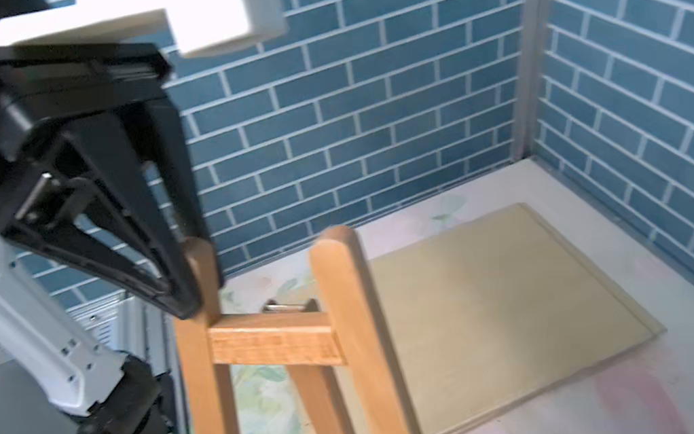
From the viewpoint of this photo, pixel column 353, row 331 is 18.1 cm away.
The Euclidean distance from pixel column 447, row 45 to pixel column 353, row 331 measures 69.1 cm.
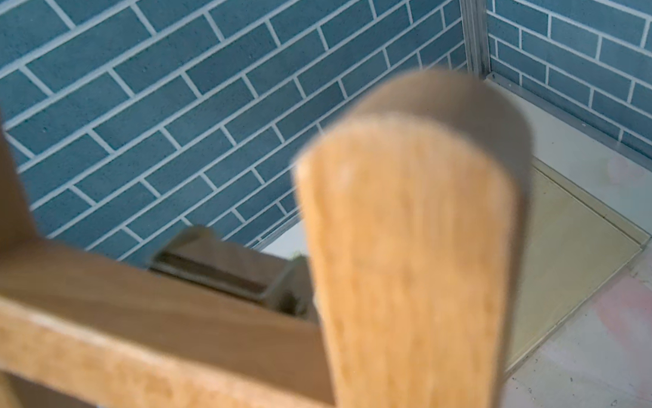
From the viewpoint of this photo, pixel column 68, row 202 is 60.5 cm away.
The Euclidean distance from pixel column 10, row 296 to pixel column 134, row 102 measures 54.1 cm.
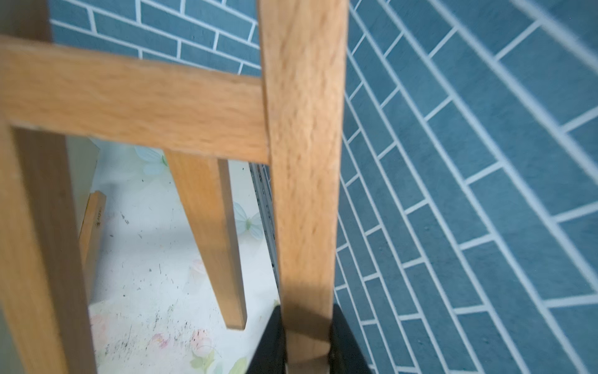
From the viewpoint of this photo, pixel column 422, row 208 is 31.4 cm away.
The Euclidean distance from pixel column 483, row 280 to pixel column 405, row 192 measures 14.0 cm.
